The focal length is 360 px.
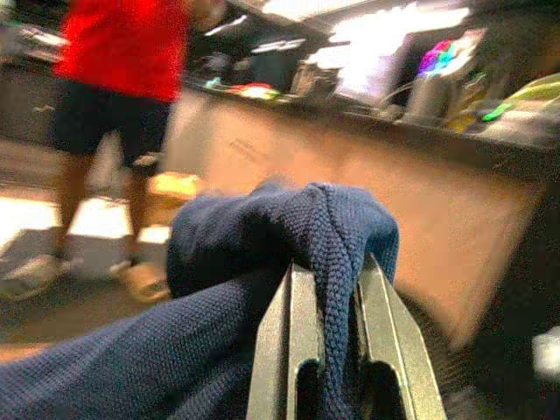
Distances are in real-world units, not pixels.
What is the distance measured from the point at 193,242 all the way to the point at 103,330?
0.050m

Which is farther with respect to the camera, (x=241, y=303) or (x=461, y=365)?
(x=461, y=365)

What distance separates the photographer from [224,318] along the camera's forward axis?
0.297 feet

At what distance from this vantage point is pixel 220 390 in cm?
8.5

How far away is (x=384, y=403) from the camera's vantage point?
64 millimetres

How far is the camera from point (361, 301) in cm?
7.3

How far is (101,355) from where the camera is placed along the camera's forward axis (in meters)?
0.083

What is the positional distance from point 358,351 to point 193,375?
0.042 metres

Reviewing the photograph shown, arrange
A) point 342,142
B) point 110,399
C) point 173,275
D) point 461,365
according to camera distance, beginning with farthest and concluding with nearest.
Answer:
point 342,142, point 461,365, point 173,275, point 110,399

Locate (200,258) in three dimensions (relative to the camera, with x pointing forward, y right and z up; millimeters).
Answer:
(129, -29, -17)

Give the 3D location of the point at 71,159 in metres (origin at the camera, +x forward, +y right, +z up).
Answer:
(1.104, -0.654, 0.162)

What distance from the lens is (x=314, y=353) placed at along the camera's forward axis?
0.206ft

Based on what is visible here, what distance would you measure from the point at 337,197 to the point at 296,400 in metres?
0.043

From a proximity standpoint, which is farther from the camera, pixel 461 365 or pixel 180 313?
pixel 461 365

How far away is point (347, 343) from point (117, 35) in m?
1.171

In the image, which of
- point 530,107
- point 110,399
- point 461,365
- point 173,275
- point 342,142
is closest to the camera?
point 110,399

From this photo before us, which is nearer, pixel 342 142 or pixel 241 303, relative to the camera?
pixel 241 303

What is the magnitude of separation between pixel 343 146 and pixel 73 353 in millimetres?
901

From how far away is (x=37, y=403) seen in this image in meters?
0.084

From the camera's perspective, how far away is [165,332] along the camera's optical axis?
86mm

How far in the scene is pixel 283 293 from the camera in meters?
0.076

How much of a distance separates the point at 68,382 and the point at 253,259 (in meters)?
0.054

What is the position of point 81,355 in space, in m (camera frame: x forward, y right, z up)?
(0.084, -0.047, -0.034)
